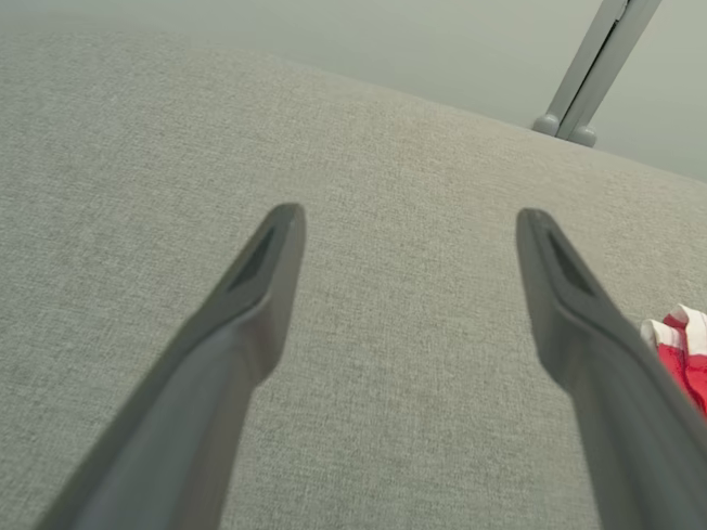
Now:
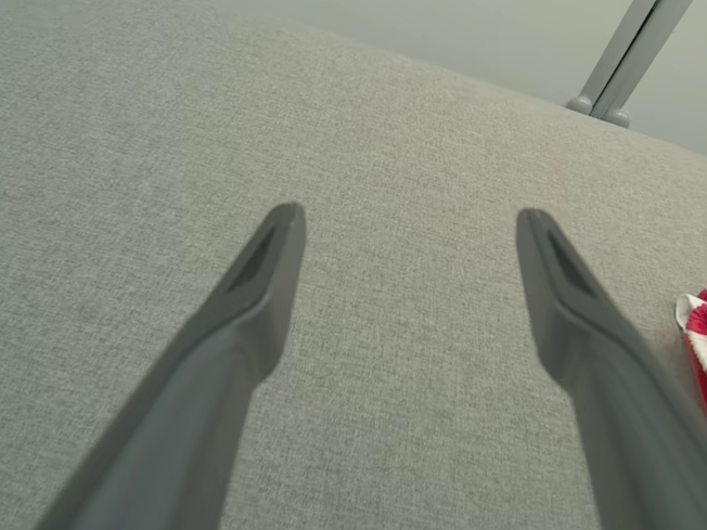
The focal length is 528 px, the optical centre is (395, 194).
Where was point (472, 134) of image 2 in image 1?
[432, 162]
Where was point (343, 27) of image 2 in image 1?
[308, 52]
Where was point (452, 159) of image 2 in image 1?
[411, 190]
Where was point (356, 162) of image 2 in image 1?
[311, 197]
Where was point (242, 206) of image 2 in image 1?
[190, 250]
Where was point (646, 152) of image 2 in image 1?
[608, 172]
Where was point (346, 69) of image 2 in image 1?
[303, 100]
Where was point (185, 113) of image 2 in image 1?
[133, 153]
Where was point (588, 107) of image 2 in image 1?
[554, 125]
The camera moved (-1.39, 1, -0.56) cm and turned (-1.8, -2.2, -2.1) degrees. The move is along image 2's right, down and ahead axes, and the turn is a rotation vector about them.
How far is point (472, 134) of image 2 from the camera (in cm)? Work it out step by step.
Same point in image 1: (432, 162)
Lens distortion: small
Without the rotation = (432, 162) rotated by (1.8, 2.2, 2.1) degrees = (454, 147)
Shift in x = 454 − 472 = -18 px
Pixels from centre = 454 − 395 = 59 px
Depth = (focal length × move right − pixels from centre × move ahead) / shift = (528 × (-1.39) − 59 × (-0.56)) / (-18) = (-733.92 − (-33.04)) / (-18) = -700.88 / (-18) = 38.9 cm
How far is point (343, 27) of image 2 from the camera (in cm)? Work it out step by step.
Same point in image 1: (308, 52)
Lens distortion: small
Without the rotation = (308, 52) rotated by (1.8, 2.2, 2.1) degrees = (334, 32)
Shift in x = 334 − 343 = -9 px, too small to triangulate
Depth ≈ 82.5 cm
